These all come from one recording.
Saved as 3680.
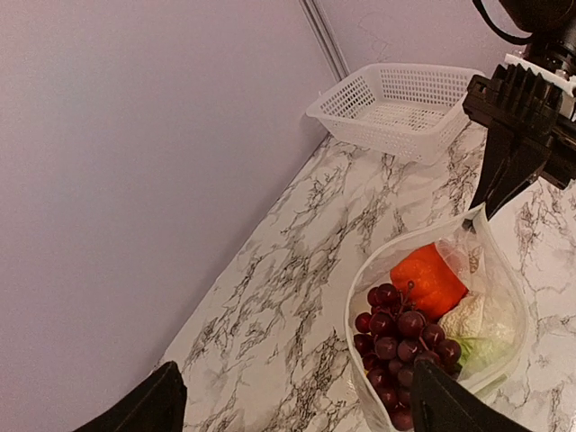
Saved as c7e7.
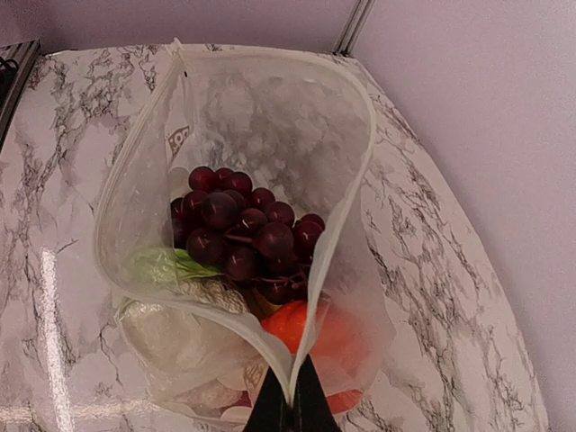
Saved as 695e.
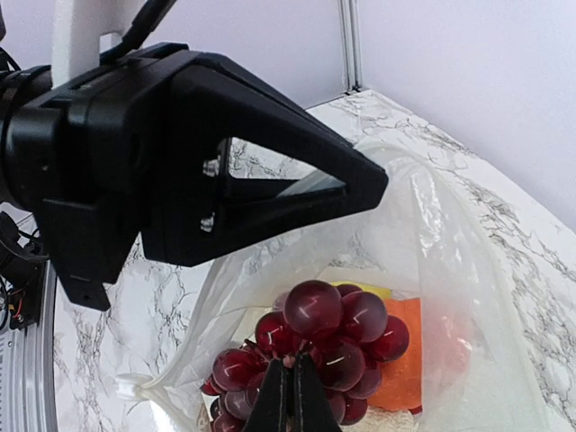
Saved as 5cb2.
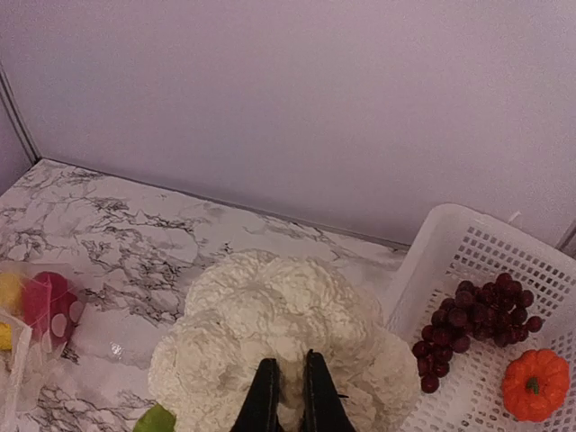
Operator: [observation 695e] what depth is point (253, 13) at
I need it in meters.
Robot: Point (253, 13) sits 0.521 metres from the camera.
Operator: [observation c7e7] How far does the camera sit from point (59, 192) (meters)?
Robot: The distance between the lens and point (59, 192) is 0.297 metres.
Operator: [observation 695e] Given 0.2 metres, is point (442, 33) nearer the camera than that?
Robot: no
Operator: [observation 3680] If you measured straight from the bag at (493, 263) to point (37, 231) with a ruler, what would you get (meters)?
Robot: The actual distance between the bag at (493, 263) and point (37, 231) is close to 0.559 metres.
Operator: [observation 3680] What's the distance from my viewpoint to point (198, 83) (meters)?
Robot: From the lens, point (198, 83) is about 0.512 metres away.
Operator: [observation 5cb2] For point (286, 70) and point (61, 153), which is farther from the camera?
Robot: Seen from the camera, of point (286, 70) and point (61, 153) the further one is point (61, 153).
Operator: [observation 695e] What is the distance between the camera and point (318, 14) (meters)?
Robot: The picture puts point (318, 14) at a depth of 0.576 metres.
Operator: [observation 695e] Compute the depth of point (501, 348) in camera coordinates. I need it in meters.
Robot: Looking through the camera, point (501, 348) is about 0.235 metres away.
